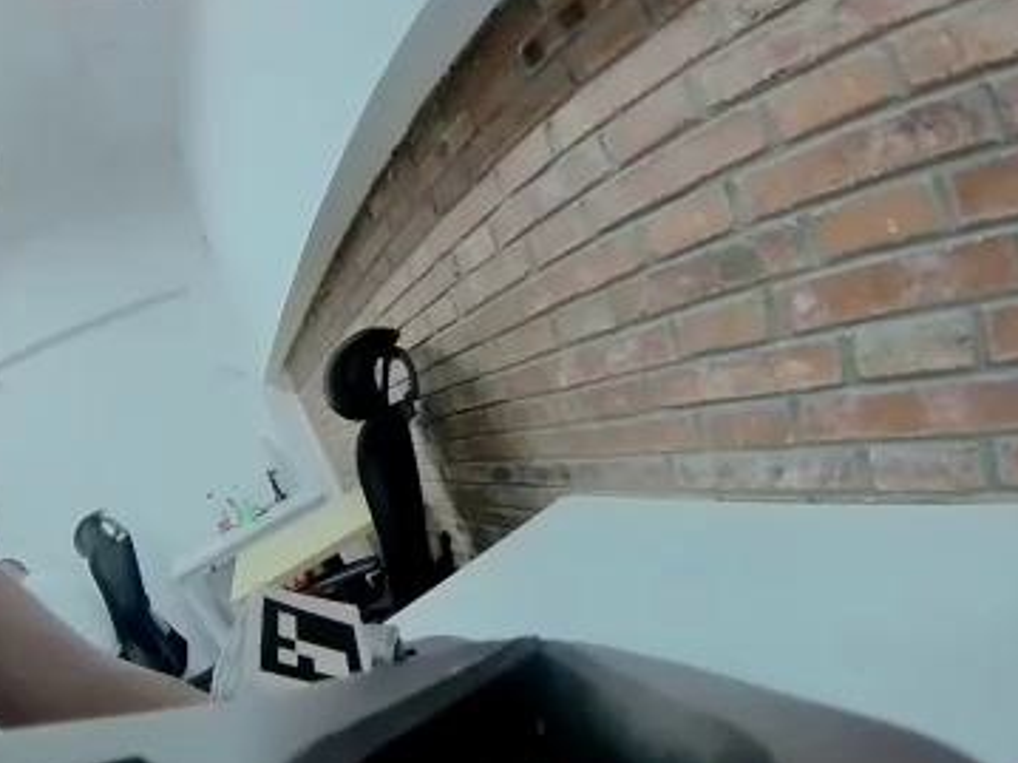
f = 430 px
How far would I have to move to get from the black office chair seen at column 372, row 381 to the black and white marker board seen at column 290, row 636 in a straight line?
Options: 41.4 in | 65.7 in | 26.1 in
26.1 in
